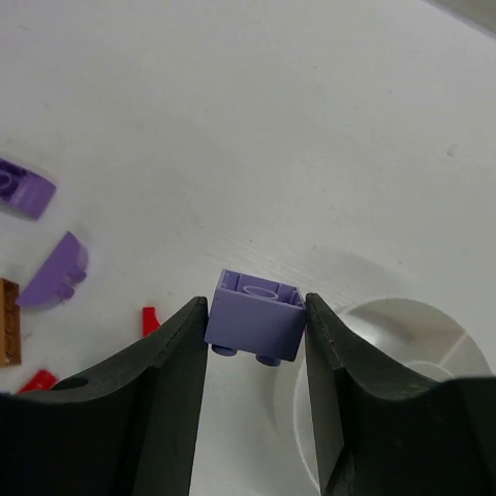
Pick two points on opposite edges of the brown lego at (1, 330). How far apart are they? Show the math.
Physical span ≈ 6.1 cm
Edges: (0, 278), (3, 366)
Apparent span = √((3 − 0)² + (366 − 278)²) = 88 px
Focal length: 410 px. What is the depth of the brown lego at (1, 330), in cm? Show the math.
Depth = focal length × physical span / apparent span = 410 × 6.1 / 88 = 28.4 cm
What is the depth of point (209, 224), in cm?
36.3
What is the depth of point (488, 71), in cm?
47.8
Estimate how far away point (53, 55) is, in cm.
37.0
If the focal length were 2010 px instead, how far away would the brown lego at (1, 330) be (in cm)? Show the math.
Depth = focal length × physical span / apparent span = 2010 × 6.1 / 88 = 139.3 cm
